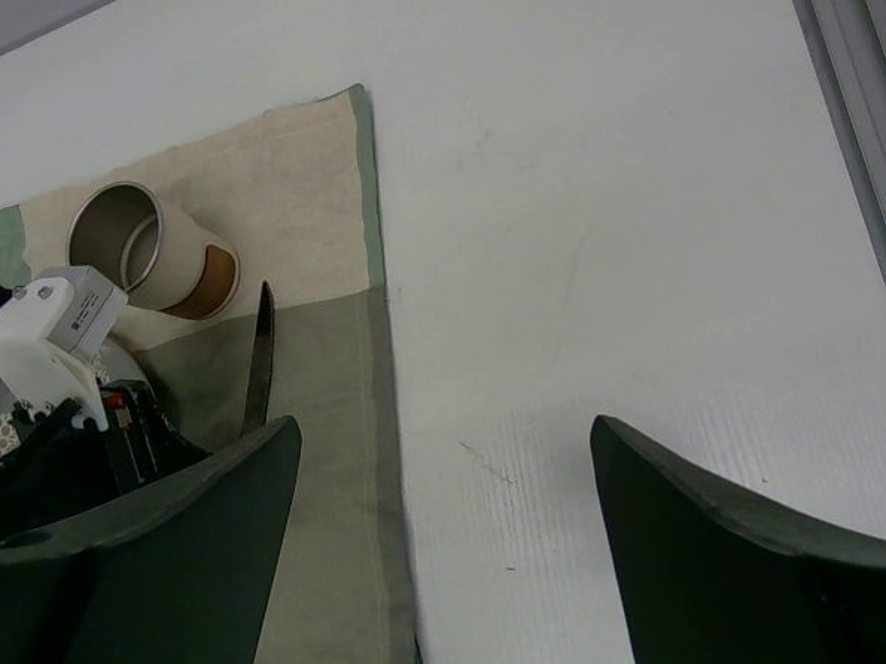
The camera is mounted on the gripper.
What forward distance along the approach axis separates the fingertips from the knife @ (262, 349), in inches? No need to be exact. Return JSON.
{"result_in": 7}

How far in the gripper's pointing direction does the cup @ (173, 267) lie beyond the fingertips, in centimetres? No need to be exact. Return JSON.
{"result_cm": 19}

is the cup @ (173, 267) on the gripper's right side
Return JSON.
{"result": false}

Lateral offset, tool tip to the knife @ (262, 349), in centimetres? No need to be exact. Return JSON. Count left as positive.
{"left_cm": 13}

